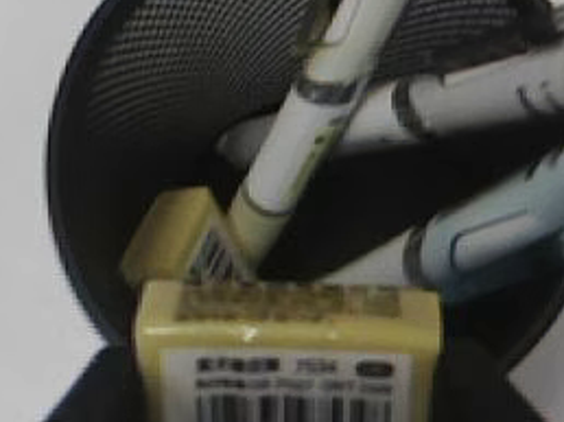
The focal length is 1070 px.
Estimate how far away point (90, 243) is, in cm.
16.6
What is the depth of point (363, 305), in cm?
11.2
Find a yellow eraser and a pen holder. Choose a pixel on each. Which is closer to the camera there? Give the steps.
Yellow eraser: pixel (285, 390), depth ≈ 10.9 cm
Pen holder: pixel (193, 47), depth ≈ 19.6 cm
Compare the depths: 10.9 < 19.6
Answer: yellow eraser
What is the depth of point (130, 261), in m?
0.183
